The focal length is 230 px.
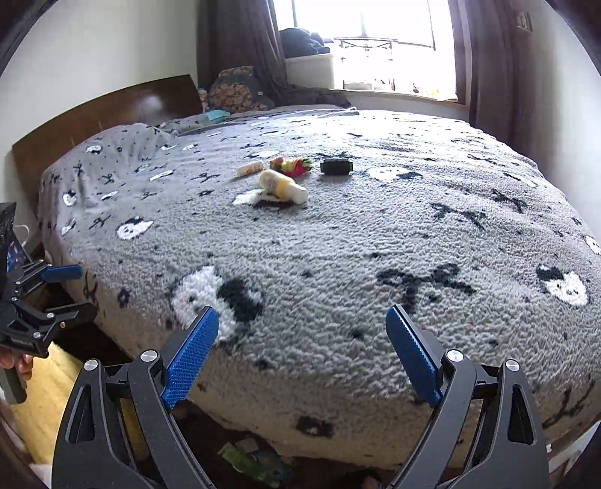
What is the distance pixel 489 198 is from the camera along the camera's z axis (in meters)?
0.271

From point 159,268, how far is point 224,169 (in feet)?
1.083

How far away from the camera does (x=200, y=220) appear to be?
0.300m

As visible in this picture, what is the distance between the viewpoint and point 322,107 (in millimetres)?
1359

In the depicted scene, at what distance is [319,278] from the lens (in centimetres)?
18.8

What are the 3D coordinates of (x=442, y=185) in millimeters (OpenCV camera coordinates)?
(229, -100, 312)

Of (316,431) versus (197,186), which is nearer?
(316,431)

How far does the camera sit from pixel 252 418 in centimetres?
14.8

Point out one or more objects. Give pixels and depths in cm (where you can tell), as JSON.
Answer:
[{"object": "window", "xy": [376, 41]}, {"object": "grey patterned bed", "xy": [376, 233], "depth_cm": 22.9}]

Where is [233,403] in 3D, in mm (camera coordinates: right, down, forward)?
(-54, 127, 152)

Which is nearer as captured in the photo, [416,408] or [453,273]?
[416,408]

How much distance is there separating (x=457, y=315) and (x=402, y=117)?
1080mm

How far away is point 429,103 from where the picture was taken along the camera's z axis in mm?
1220

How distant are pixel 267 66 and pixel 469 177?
1.688 m

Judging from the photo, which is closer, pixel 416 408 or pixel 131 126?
pixel 416 408

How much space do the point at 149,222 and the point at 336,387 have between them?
1.177ft

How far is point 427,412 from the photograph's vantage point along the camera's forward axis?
0.332 feet

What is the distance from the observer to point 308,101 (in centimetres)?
145.7
